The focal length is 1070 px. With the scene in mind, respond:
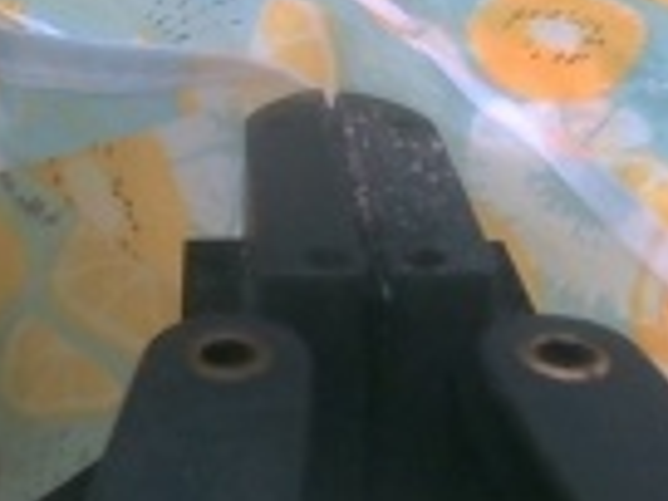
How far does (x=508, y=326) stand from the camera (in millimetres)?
75

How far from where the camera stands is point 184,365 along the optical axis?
0.07 meters

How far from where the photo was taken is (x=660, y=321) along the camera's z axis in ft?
0.60

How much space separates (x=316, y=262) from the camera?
0.267 ft

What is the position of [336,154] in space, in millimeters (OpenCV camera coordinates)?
(0, -9, 99)

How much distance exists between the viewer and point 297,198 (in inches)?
3.54

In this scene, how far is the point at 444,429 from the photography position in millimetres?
82

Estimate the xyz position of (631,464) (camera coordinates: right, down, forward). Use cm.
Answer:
(1.6, 1.2, 6.3)

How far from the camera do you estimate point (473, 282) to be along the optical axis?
8.0 cm

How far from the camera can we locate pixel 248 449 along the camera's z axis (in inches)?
2.44

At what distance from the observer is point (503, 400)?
6.8 cm
